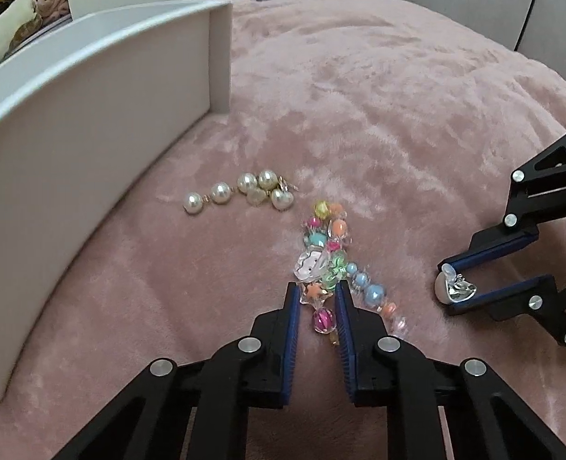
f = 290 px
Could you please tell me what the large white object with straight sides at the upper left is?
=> A white box
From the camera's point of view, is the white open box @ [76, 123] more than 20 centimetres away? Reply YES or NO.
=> NO
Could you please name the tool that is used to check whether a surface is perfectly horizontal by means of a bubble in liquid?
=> A spirit level
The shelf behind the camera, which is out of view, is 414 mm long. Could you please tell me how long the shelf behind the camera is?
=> The shelf behind the camera is 414 mm long.
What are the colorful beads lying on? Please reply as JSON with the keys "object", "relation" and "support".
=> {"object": "colorful beads", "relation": "on", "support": "pink cloth"}
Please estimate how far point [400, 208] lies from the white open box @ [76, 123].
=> 18.6 centimetres
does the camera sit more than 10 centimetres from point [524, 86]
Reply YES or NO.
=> YES
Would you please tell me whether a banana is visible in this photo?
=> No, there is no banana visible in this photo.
